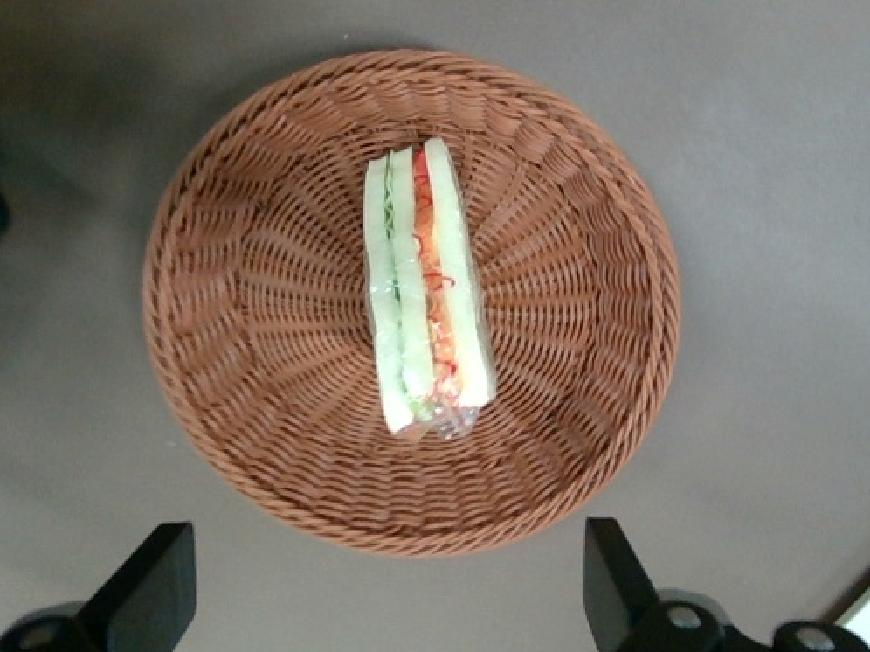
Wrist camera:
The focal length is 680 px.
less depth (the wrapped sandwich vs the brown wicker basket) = The wrapped sandwich
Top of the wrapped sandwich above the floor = 12 cm
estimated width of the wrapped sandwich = 5 cm
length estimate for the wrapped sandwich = 15 cm
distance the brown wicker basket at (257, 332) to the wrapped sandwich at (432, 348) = 15 cm
